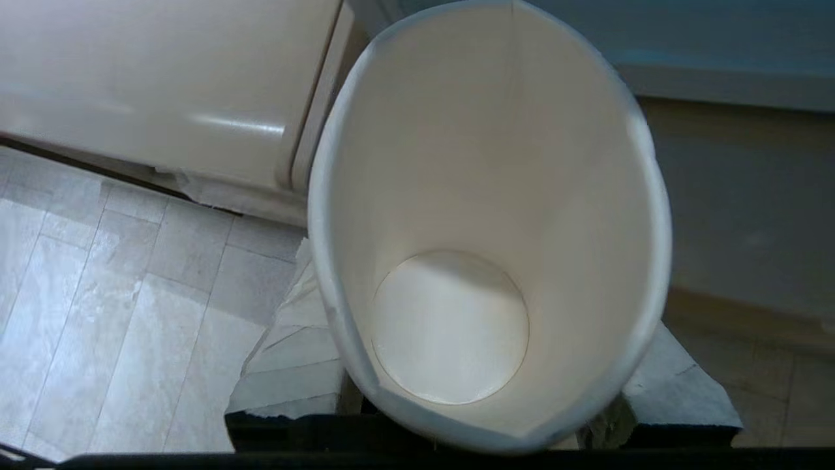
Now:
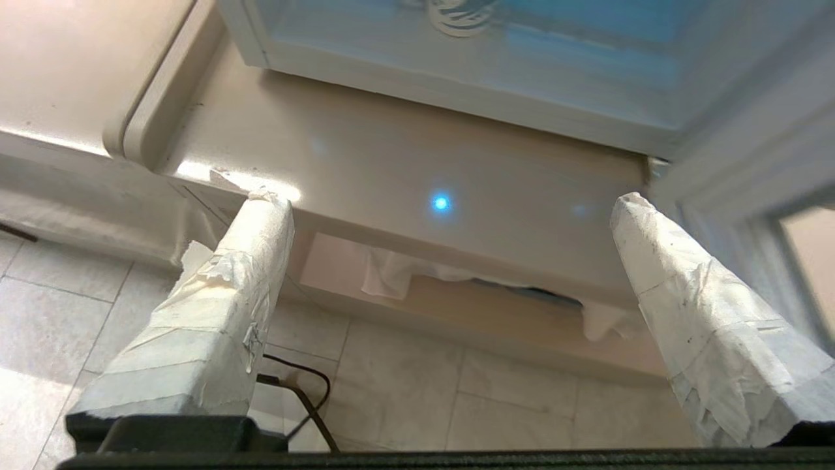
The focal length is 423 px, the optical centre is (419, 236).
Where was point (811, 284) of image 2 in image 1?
out of view
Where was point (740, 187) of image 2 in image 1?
out of view
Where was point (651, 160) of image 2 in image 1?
out of view
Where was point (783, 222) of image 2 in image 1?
out of view
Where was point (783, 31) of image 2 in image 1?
out of view
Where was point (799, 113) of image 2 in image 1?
out of view
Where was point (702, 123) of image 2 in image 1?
out of view
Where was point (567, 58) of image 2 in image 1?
out of view
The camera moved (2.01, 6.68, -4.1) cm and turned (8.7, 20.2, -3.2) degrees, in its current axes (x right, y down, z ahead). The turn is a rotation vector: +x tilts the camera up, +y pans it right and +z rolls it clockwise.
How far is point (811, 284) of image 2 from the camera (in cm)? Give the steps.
Match in image 1: out of view, so can't triangulate
Estimated depth ≈ 25.7 cm
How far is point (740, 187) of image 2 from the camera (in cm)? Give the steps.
Match in image 1: out of view, so can't triangulate
Estimated depth ≈ 26.4 cm
